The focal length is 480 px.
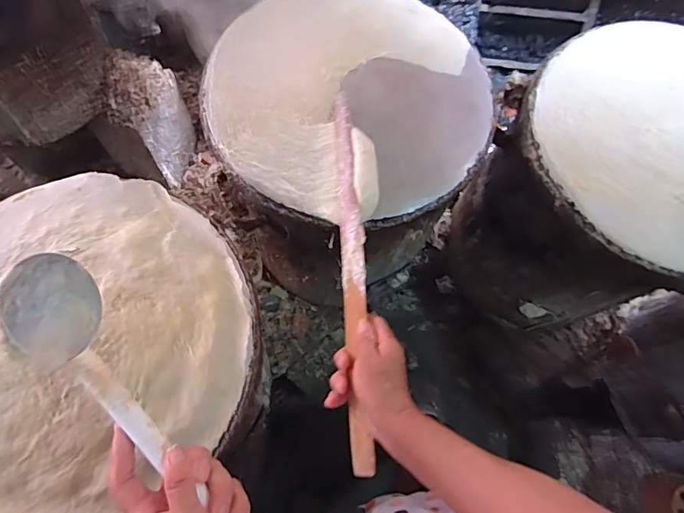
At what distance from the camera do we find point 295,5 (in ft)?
2.146

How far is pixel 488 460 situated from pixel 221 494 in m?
0.223

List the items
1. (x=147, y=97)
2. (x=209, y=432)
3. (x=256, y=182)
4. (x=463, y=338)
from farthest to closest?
(x=463, y=338) → (x=147, y=97) → (x=256, y=182) → (x=209, y=432)

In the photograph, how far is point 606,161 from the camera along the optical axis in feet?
2.065

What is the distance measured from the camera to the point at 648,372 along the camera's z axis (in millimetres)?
889

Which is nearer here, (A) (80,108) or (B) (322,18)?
(B) (322,18)

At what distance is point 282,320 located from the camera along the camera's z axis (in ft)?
3.271

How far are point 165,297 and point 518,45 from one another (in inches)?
64.70

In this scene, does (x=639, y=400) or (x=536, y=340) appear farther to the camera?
(x=536, y=340)

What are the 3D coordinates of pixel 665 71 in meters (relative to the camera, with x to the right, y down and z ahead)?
(0.431, -0.247, 0.664)

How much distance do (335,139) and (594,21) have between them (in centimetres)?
139.1

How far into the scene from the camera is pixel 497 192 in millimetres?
796

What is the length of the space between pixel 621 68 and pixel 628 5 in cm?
104.7

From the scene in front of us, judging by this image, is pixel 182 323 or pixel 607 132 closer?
pixel 182 323

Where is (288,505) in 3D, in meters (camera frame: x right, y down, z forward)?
(-0.123, 0.563, 1.069)

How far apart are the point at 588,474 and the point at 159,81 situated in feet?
4.368

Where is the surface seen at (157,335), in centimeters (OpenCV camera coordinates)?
(-19.5, 8.3, 49.1)

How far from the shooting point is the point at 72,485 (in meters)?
0.439

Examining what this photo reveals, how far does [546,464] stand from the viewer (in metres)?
1.281

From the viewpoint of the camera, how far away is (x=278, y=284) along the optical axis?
1001mm

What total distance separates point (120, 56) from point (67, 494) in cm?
99.2

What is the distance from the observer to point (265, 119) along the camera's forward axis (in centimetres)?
60.9

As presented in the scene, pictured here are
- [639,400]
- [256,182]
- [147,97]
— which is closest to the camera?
[256,182]
